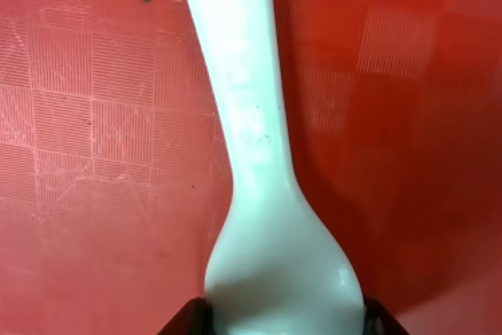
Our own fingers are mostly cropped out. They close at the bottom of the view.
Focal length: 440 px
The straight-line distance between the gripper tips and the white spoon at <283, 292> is 11 mm.
